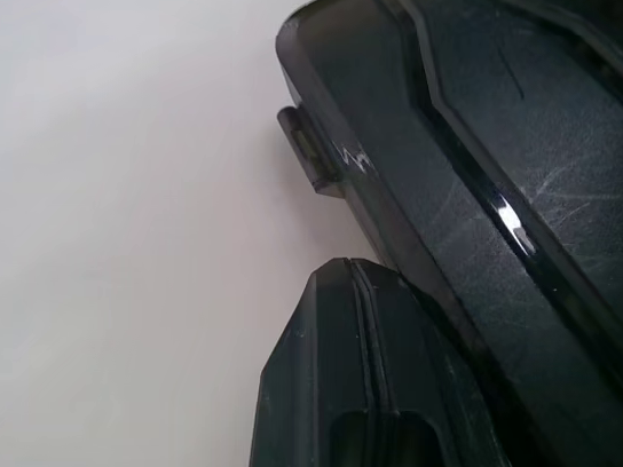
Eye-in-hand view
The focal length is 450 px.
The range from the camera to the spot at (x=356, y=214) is 0.100 meters.
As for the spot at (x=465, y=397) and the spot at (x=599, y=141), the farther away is the spot at (x=599, y=141).
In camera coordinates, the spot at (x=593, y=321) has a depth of 0.070 meters.
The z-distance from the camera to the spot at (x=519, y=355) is 0.069 meters.
